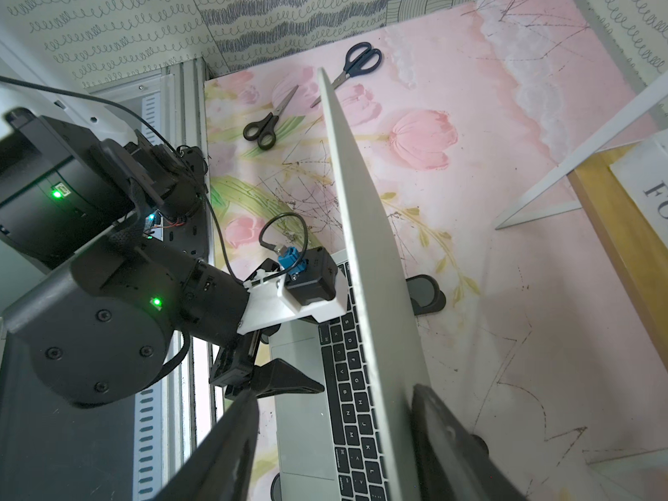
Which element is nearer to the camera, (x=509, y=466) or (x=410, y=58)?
(x=509, y=466)

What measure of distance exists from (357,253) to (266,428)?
36.8 centimetres

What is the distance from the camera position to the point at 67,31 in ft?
1.604

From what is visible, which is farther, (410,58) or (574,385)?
(410,58)

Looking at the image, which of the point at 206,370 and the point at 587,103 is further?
the point at 587,103

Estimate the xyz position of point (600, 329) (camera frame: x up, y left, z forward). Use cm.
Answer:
(-9.4, -34.1, 36.1)

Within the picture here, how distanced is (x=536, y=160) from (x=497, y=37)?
242 mm

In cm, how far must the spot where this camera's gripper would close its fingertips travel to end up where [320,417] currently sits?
25.6

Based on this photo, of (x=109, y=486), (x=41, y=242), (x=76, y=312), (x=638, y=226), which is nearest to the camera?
(x=76, y=312)

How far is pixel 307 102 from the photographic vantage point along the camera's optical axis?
1.686 ft

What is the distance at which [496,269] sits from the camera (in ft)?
1.297

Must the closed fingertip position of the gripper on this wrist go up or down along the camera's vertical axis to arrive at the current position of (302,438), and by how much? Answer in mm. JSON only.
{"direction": "down", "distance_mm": 156}

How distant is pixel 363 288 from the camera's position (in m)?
0.092

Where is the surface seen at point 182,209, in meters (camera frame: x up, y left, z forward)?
(0.062, 0.244, 0.448)

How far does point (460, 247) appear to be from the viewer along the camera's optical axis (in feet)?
1.344

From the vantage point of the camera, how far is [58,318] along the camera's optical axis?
0.138m

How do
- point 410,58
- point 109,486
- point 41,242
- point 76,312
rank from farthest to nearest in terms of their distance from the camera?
point 410,58 > point 109,486 > point 41,242 > point 76,312

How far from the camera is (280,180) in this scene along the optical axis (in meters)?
0.477

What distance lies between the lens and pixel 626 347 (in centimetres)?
35.2

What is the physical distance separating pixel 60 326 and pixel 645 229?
1.330ft

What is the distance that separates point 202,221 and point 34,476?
39.4 cm

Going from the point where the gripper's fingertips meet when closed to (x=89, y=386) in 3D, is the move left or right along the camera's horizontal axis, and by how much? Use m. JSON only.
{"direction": "left", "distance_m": 0.132}

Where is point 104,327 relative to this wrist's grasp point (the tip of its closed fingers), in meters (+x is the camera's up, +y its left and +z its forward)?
(0.012, 0.119, 0.049)

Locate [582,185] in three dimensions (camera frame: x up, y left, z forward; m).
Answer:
(0.054, -0.220, 0.248)

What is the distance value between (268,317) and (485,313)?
0.310 metres

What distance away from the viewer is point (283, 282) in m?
0.198

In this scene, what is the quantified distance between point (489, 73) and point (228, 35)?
0.500 meters
